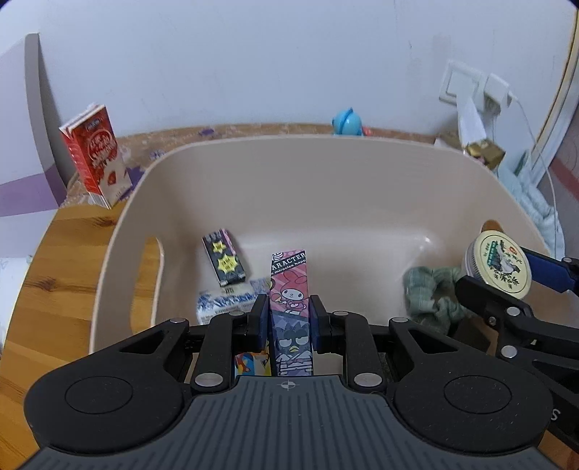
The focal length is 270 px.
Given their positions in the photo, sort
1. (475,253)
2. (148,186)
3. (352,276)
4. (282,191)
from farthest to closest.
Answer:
1. (352,276)
2. (282,191)
3. (148,186)
4. (475,253)

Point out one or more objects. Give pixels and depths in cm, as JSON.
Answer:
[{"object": "tall pink cartoon box", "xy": [290, 286], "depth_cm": 14.3}]

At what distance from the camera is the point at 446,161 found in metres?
0.222

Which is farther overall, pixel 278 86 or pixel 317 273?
pixel 278 86

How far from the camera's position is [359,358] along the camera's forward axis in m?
0.070

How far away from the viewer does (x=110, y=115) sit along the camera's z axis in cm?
40.4

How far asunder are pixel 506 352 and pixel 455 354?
0.033 meters

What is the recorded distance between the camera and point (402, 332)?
0.278ft

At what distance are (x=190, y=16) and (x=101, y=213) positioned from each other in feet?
1.089

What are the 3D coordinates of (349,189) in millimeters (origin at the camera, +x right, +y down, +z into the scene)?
(54, -44, 243)

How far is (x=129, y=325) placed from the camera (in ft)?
0.407

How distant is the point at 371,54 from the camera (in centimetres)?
36.9

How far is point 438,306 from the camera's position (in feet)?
0.688

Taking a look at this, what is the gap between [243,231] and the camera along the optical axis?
0.267m

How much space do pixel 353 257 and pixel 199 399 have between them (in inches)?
9.28

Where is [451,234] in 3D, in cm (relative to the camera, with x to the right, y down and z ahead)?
(17.7, -0.3, 26.0)

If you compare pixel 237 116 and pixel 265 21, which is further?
pixel 237 116

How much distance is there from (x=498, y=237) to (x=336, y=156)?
0.465 ft
